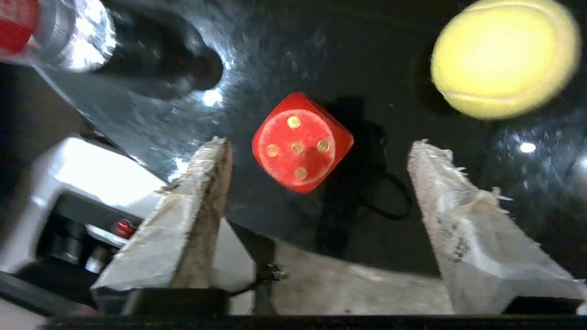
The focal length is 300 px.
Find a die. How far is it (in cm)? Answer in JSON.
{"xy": [301, 142], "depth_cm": 17.1}
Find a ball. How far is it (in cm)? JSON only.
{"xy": [504, 57], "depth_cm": 14.1}
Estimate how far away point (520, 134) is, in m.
0.198
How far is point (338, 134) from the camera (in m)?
0.171
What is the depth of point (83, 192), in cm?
50.6
